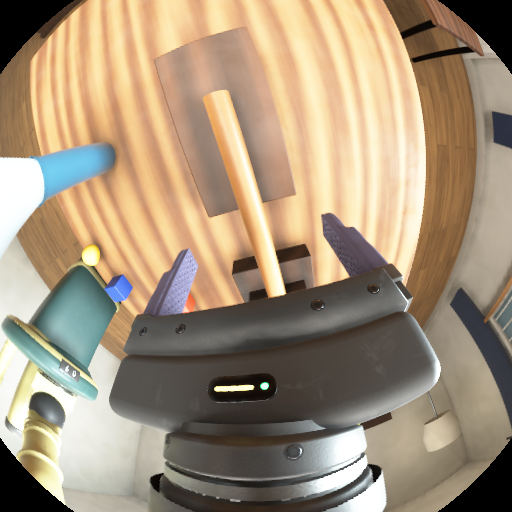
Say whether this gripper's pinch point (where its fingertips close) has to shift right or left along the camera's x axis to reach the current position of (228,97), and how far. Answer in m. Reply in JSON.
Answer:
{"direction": "left", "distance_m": 0.023}

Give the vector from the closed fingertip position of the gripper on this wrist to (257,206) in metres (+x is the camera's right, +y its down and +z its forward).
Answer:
(0.002, -0.035, 0.023)

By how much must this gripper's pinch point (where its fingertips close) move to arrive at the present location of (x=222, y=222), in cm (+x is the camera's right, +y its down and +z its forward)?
(-4.9, -3.8, 12.3)

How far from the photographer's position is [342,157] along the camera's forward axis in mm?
222

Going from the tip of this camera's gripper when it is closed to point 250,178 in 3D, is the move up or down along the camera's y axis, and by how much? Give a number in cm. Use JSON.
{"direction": "up", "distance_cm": 5.8}

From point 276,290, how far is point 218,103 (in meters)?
0.212

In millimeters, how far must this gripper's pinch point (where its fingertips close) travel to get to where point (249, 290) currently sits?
159

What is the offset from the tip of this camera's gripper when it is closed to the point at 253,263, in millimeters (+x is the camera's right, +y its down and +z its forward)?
(-3, 23, 133)

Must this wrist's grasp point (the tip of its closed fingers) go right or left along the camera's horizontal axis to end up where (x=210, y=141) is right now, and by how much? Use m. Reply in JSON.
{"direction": "left", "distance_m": 0.044}

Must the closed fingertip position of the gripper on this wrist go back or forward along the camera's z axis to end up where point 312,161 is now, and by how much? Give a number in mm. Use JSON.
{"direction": "forward", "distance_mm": 75}

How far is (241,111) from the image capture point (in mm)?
141

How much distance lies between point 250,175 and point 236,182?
1.4 cm

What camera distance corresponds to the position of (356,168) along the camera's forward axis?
0.752ft

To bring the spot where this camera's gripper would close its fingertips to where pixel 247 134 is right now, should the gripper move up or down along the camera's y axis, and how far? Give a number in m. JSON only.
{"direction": "up", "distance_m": 0.104}

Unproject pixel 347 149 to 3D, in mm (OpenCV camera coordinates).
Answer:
(128, -149, 215)

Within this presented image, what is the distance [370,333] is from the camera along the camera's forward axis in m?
0.043

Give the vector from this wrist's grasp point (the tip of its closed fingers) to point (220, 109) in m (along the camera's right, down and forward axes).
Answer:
(-0.029, -0.109, -0.030)

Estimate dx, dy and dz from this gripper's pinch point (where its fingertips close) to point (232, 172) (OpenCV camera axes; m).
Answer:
(-0.020, -0.062, 0.003)

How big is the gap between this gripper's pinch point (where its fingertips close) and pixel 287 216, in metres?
0.137
